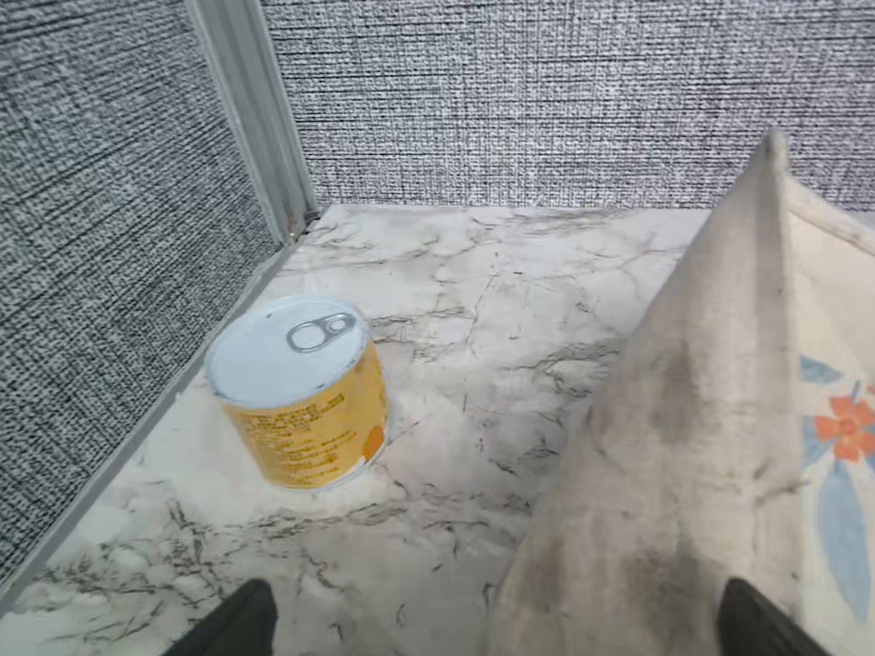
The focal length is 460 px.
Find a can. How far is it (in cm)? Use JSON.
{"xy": [297, 380], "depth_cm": 19.8}
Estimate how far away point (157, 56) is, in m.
0.333
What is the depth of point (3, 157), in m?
0.246
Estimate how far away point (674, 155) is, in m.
0.424
